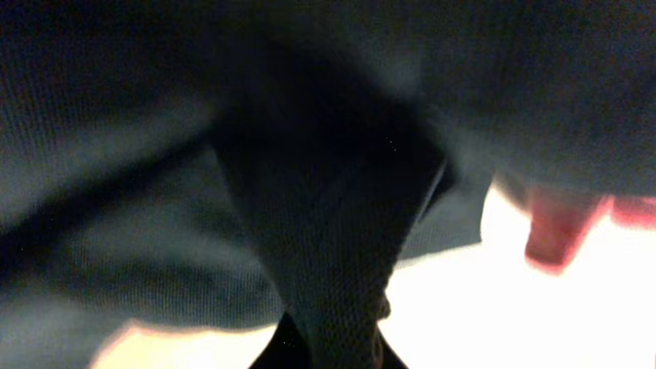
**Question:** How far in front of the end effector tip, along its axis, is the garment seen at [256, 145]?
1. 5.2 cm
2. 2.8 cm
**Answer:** 2.

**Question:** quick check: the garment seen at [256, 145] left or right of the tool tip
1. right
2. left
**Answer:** 2.

